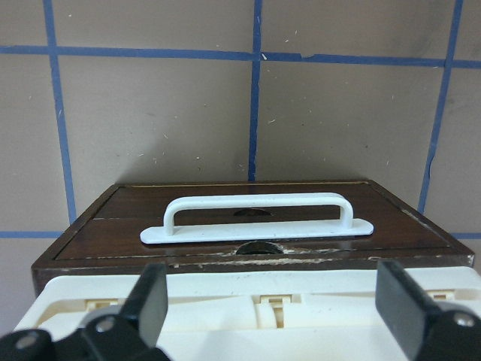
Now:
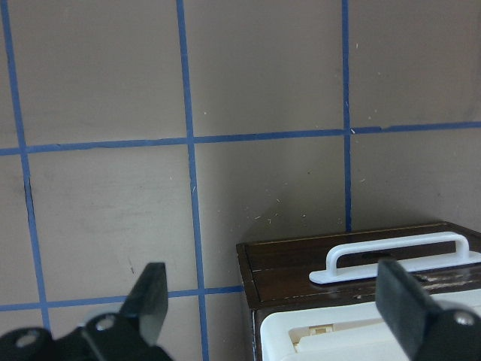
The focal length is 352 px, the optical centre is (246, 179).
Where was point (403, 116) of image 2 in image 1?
[331, 42]
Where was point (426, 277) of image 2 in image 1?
[282, 248]
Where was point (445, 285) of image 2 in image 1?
[295, 261]
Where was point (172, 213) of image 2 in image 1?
[34, 140]
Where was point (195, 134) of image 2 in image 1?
[58, 43]
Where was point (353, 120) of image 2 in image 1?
[265, 42]
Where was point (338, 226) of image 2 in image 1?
[239, 173]
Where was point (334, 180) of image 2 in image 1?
[237, 118]
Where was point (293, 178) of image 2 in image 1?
[185, 111]
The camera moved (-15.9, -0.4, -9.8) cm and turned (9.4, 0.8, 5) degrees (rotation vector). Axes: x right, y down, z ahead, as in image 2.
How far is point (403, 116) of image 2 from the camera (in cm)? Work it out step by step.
In image 1: (331, 42)
Lens distortion: small
With the camera's turn undone = (331, 42) rotated by (-9.4, -0.8, -5) degrees = (313, 99)
Disparity in x = 313 - 403 = -90 px
Pixels from centre = 313 - 246 = 67 px
Depth = (focal length × move right - pixels from centre × move ahead) / disparity = (352 × (-15.9) - 67 × (-9.8)) / (-90) = (-5596.8 - (-656.6)) / (-90) = -4940.2 / (-90) = 54.9 cm
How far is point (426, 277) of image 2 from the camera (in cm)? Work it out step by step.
In image 1: (282, 248)
Lens distortion: small
With the camera's turn undone = (282, 248) rotated by (-9.4, -0.8, -5) degrees = (287, 307)
Disparity in x = 287 - 426 = -139 px
Pixels from centre = 287 - 246 = 41 px
Depth = (focal length × move right - pixels from centre × move ahead) / disparity = (352 × (-15.9) - 41 × (-9.8)) / (-139) = (-5596.8 - (-401.8)) / (-139) = -5195 / (-139) = 37.4 cm
